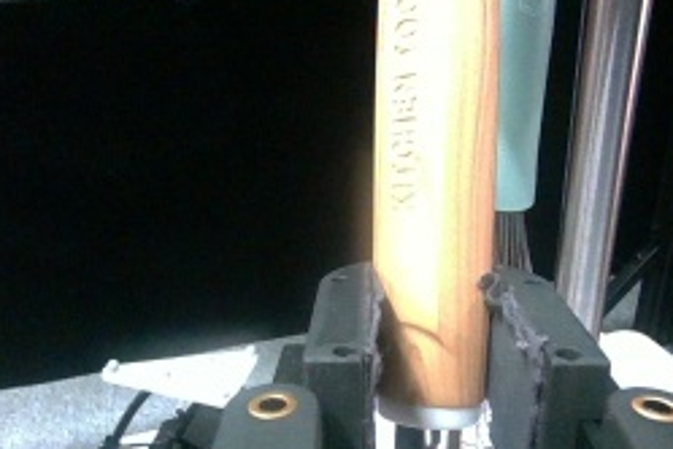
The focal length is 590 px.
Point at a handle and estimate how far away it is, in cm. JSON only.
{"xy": [439, 17], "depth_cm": 10.0}
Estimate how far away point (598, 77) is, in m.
0.172
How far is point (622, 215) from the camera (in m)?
1.515
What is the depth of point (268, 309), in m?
1.343
